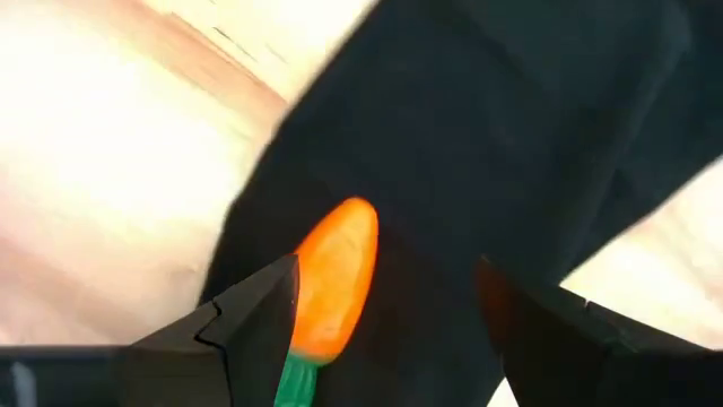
> Could you estimate how far the carrot at (333, 277) is from the camera in inches? Round it.
6
> Find the depth of the spot at (610, 60). Report lengths in inches. Round it.
8
> For this image, is the spot at (165, 53) less than 20 inches away from the camera?
Yes
